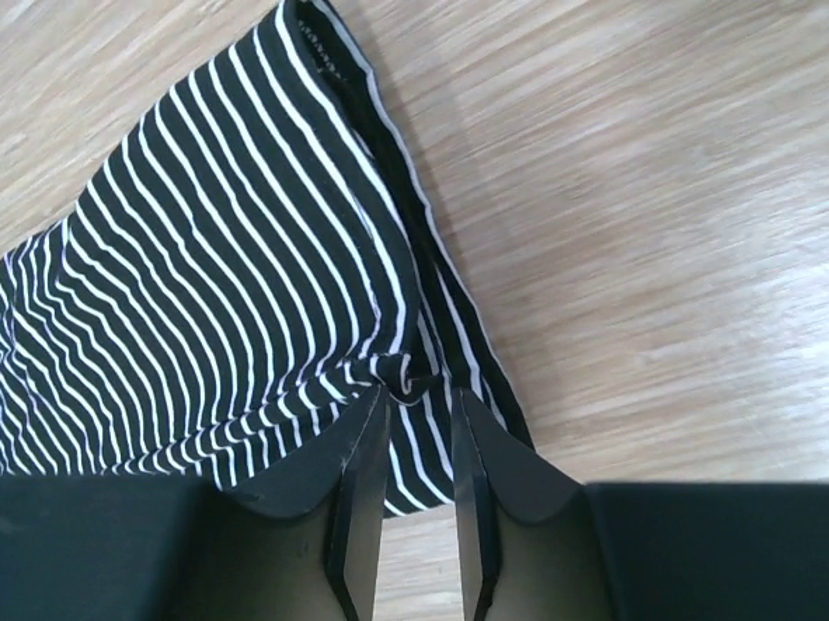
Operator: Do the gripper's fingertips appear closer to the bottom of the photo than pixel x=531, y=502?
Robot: No.
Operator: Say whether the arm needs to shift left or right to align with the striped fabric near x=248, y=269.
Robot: I'd say left.
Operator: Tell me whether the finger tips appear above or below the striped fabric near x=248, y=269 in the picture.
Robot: The finger tips appear below the striped fabric near x=248, y=269 in the picture.
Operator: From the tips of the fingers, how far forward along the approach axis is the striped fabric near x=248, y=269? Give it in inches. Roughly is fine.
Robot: About 3 inches.
